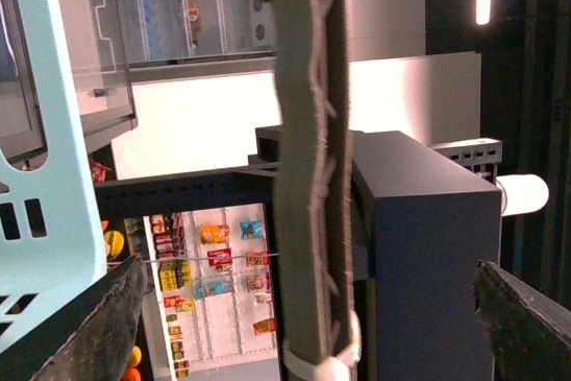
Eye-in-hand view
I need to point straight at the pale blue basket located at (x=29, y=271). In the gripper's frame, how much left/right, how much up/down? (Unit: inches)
It's 6.1 inches left and 3.9 inches down in the gripper's frame.
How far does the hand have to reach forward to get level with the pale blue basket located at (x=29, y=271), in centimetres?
Close to 11.2 centimetres.
